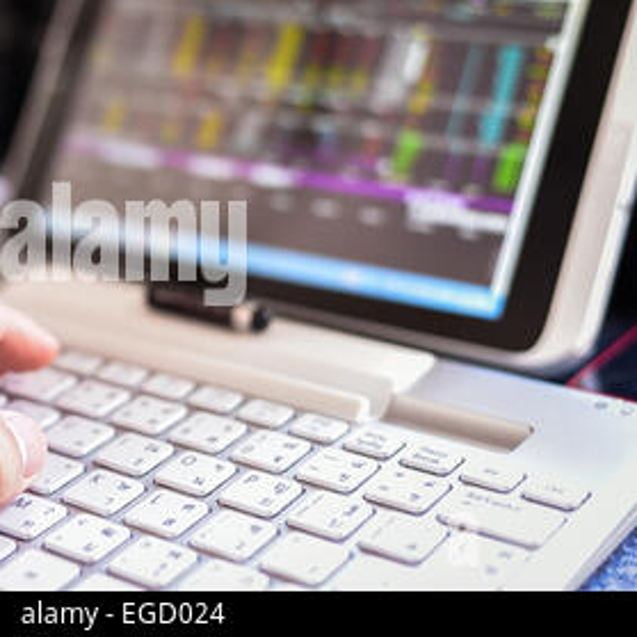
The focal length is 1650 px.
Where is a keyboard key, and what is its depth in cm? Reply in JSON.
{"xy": [501, 517], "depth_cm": 42.2}
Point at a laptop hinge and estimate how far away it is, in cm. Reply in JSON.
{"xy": [227, 350], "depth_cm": 51.8}
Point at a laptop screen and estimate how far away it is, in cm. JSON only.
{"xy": [350, 113], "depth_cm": 54.3}
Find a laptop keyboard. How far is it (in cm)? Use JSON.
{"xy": [208, 487], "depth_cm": 44.3}
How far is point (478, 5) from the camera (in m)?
0.520
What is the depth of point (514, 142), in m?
0.502
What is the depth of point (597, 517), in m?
0.422
